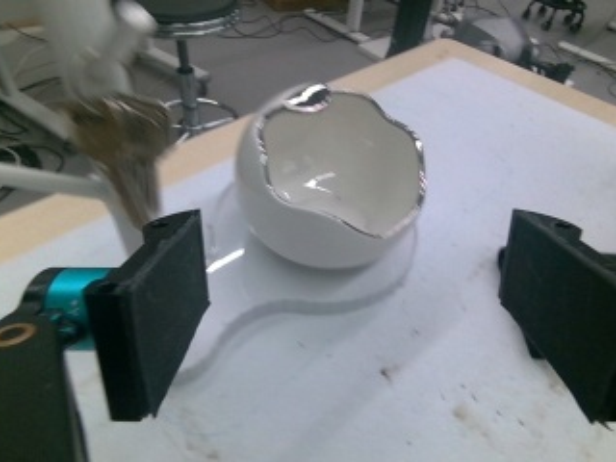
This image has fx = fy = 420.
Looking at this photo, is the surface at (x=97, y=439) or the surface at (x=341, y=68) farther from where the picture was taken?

The surface at (x=341, y=68), by depth.

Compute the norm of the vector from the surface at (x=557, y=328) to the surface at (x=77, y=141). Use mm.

It comes to 157 millimeters.

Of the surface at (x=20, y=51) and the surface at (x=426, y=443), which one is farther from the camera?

The surface at (x=20, y=51), by depth.

